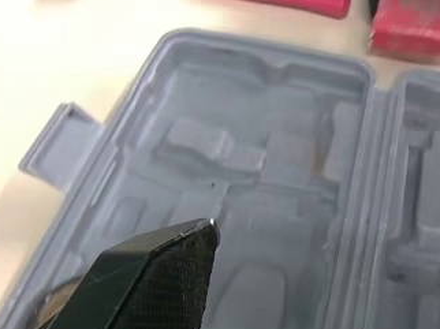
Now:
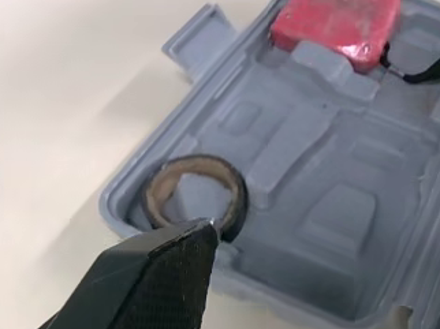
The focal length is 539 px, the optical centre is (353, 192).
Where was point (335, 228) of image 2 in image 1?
[247, 320]
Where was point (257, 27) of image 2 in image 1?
[124, 115]
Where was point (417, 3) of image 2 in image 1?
[286, 53]
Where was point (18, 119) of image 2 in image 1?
out of view
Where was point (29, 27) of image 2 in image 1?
out of view
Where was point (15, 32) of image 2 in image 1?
out of view
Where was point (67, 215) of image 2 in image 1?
out of view
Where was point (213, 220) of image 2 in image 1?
out of view
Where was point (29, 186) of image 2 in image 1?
out of view
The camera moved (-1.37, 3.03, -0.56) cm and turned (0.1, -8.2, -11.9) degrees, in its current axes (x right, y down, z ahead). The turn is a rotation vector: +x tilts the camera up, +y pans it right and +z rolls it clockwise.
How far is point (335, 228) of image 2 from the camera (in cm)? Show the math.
Same point in image 1: (247, 320)
Lens distortion: small
Corrected for the turn = (247, 320) rotated by (-0.1, 8.2, 11.9) degrees = (301, 302)
Shift in y = 302 - 228 = 74 px
Pixels from centre = 302 - 192 = 110 px
Depth = (focal length * move down - pixels from centre * move ahead) / shift = (539 * 3.03 - 110 * (-0.56)) / 74 = (1633.17 - (-61.6)) / 74 = 1694.77 / 74 = 22.9 cm
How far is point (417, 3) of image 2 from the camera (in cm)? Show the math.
Same point in image 1: (286, 53)
Lens distortion: small
Corrected for the turn = (286, 53) rotated by (-0.1, 8.2, 11.9) degrees = (393, 52)
Shift in y = 52 - 3 = 49 px
Pixels from centre = 52 - 192 = -140 px
Depth = (focal length * move down - pixels from centre * move ahead) / shift = (539 * 3.03 - (-140) * (-0.56)) / 49 = (1633.17 - 78.4) / 49 = 1554.77 / 49 = 31.7 cm
